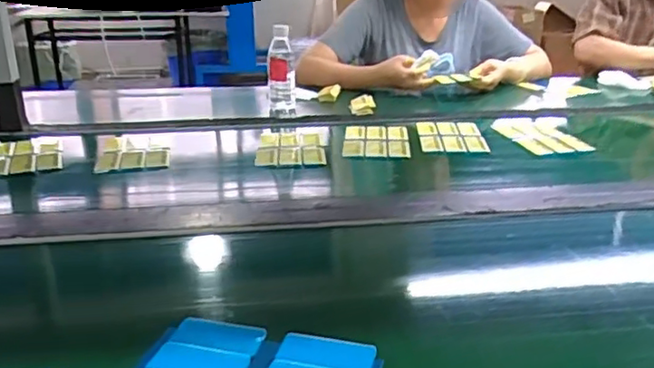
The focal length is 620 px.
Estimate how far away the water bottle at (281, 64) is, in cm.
138.4
